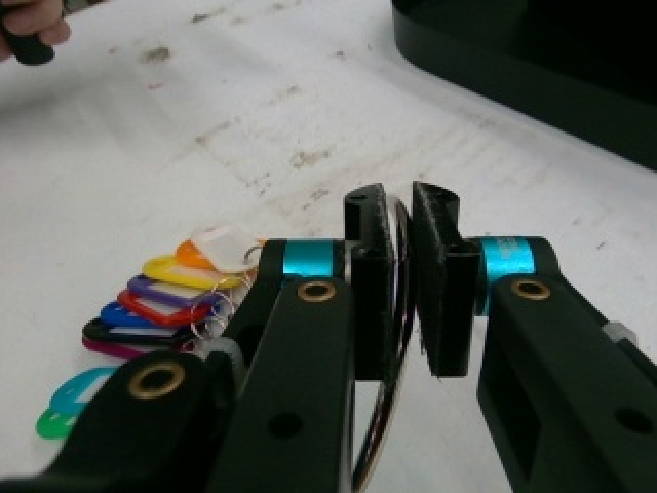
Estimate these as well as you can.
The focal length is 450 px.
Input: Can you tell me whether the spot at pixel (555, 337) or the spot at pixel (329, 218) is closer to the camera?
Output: Should be the spot at pixel (555, 337).
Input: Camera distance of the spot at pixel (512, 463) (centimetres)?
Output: Approximately 6.7 centimetres.
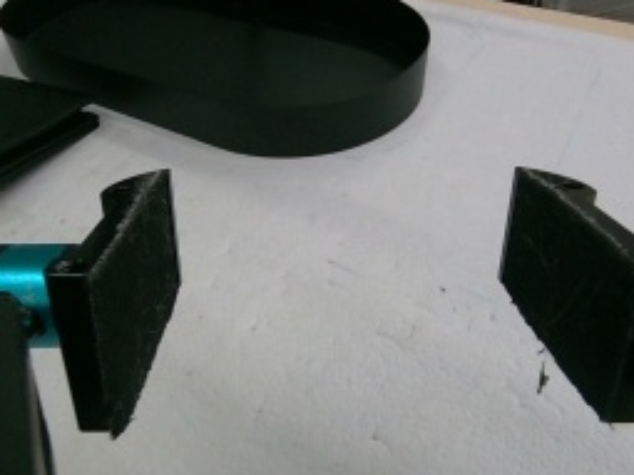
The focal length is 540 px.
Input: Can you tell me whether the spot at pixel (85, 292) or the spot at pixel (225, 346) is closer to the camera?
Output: Should be the spot at pixel (85, 292).
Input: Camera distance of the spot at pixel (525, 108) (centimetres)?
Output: Approximately 30.1 centimetres.
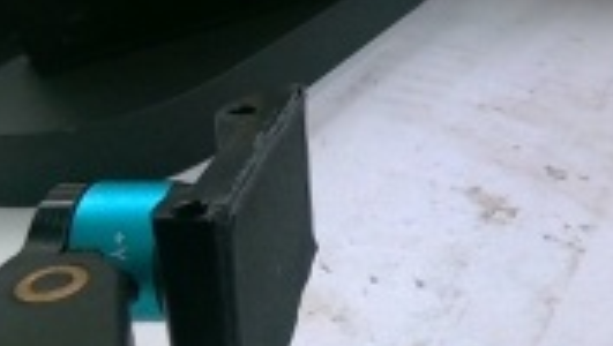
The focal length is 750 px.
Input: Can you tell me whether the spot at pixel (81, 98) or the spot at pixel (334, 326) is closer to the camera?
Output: Should be the spot at pixel (334, 326).
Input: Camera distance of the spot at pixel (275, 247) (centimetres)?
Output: Approximately 9.3 centimetres.
